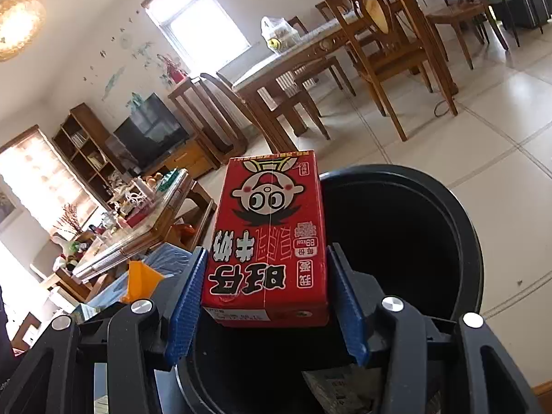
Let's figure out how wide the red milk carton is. 2.0 in.
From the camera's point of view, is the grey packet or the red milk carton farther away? The grey packet.
